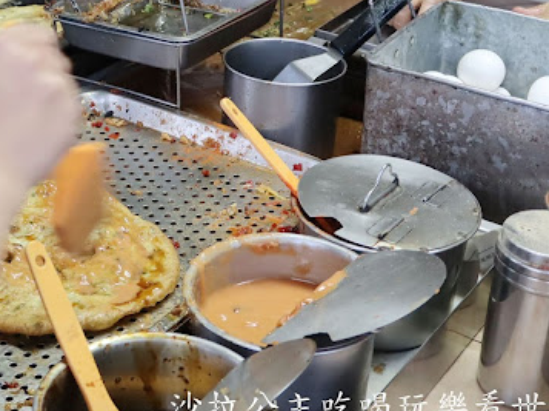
Which of the stainless steel pot located at <392, 223> and the aluminum tray located at <180, 45> is at the front, depth-wise?
Going with the stainless steel pot.
I'd like to know the distance between the stainless steel shaker located at <537, 307> and the aluminum tray located at <180, 45>.
They're about 0.50 m apart.
